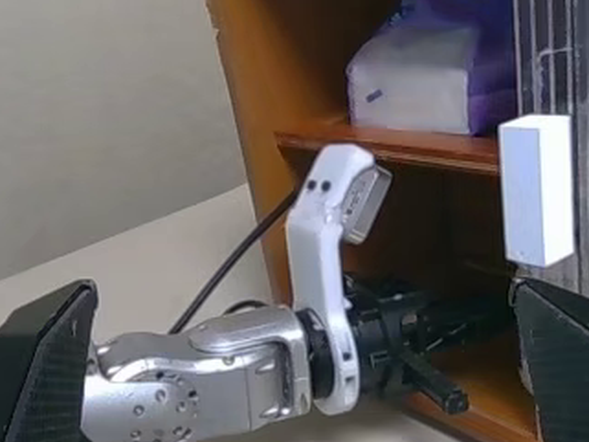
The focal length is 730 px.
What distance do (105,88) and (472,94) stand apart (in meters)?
0.665

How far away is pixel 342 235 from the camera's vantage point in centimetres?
34.6

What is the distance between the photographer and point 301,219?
351mm

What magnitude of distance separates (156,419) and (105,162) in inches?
26.28

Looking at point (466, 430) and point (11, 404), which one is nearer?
point (11, 404)

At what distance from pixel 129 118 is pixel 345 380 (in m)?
0.677

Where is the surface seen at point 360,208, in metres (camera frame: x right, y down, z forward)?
(0.031, -0.006, 0.350)

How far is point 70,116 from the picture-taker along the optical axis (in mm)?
898

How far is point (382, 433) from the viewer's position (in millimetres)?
394

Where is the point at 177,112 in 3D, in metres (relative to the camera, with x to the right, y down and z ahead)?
(-0.157, -0.144, 0.967)

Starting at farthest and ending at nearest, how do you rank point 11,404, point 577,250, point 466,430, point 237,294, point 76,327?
point 237,294, point 466,430, point 577,250, point 76,327, point 11,404

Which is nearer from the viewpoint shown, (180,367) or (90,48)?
(180,367)

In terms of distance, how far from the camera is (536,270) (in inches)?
11.75

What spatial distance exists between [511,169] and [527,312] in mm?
177

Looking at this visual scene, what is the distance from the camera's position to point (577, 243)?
283 mm

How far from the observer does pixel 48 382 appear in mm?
84

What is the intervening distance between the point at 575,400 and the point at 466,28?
0.286 meters

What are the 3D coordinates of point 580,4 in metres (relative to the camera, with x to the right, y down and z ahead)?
(0.096, -0.073, 0.254)

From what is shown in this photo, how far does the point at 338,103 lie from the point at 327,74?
1.9cm

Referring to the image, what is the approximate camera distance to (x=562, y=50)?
0.865 feet

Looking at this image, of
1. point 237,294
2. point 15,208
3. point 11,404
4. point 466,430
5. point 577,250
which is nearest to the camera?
point 11,404

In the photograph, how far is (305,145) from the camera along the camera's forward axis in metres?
0.410

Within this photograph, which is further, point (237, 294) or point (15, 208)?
point (15, 208)
